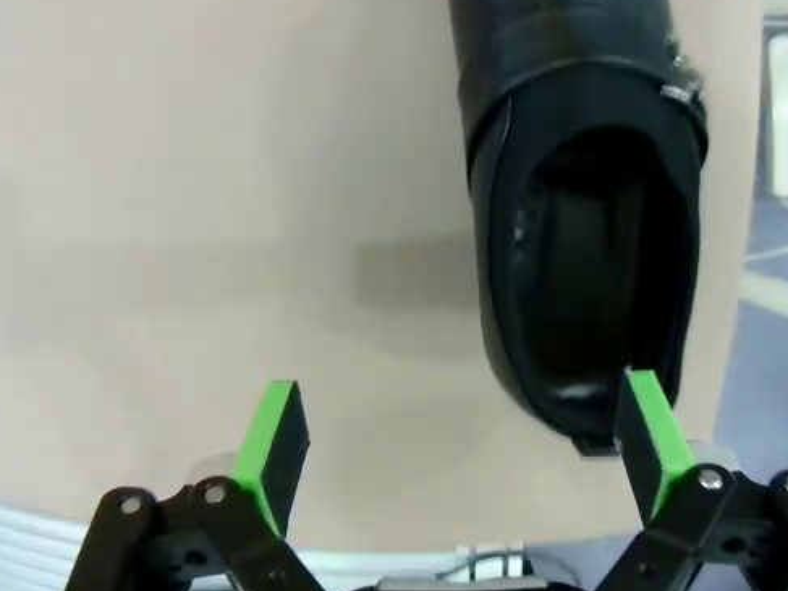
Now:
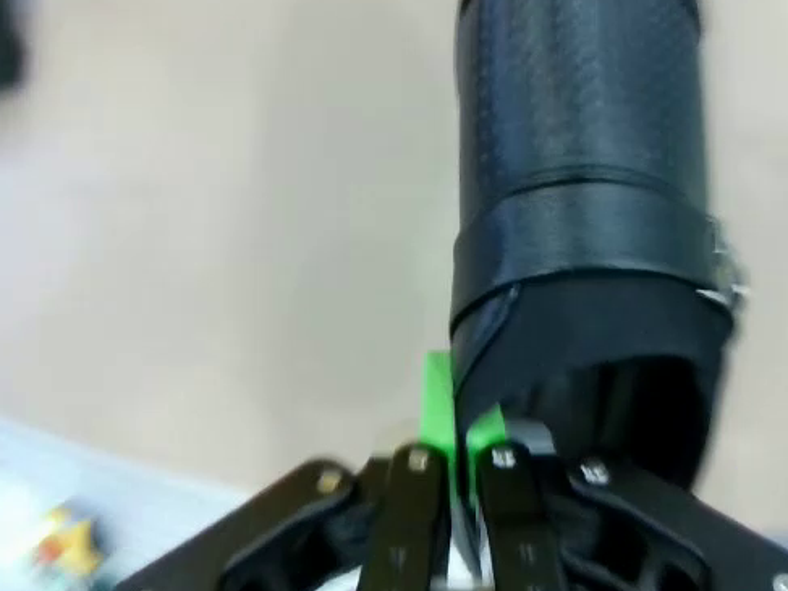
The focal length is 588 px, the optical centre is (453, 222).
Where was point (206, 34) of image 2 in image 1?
out of view
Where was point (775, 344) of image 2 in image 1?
hidden
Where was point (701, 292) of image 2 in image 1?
on the gripper
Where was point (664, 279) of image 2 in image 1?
on the gripper
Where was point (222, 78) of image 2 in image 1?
out of view
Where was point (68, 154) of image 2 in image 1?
out of view
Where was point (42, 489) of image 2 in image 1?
out of view
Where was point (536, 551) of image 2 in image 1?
on the gripper
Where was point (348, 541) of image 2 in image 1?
on the gripper
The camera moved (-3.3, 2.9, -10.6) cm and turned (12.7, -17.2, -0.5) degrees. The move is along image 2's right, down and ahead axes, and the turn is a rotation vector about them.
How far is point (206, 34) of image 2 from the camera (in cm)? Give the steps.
Match in image 1: out of view, so can't triangulate
Depth by eye: about 40.2 cm
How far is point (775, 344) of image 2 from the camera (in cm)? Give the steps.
Match in image 1: hidden, so can't triangulate
Depth by eye: about 31.8 cm
